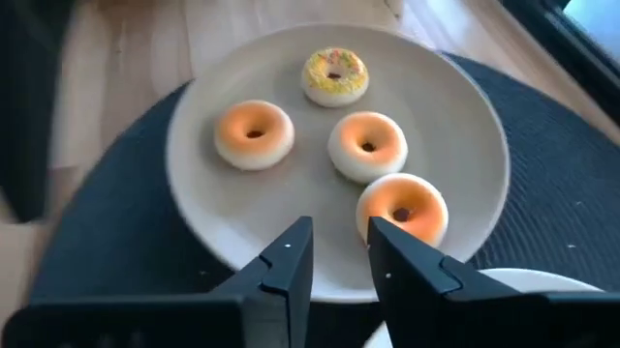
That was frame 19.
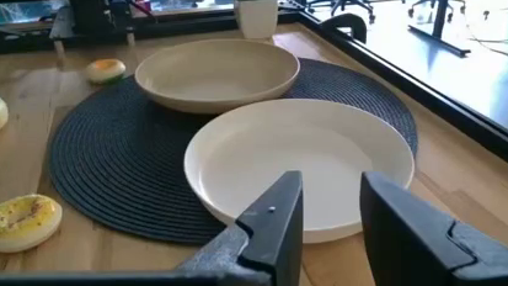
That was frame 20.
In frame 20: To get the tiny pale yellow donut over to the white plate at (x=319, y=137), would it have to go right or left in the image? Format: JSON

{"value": "right"}

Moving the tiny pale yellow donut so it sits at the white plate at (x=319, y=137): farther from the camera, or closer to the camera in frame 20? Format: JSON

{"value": "farther"}

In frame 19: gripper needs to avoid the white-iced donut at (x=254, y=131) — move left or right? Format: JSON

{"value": "right"}

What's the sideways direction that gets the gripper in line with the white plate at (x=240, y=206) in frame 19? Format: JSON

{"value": "left"}

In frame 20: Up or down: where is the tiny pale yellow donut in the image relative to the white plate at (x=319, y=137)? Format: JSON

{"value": "down"}

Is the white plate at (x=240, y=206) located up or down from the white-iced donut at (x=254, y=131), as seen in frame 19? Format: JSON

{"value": "down"}

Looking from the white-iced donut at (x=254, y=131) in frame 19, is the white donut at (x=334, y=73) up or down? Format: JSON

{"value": "up"}

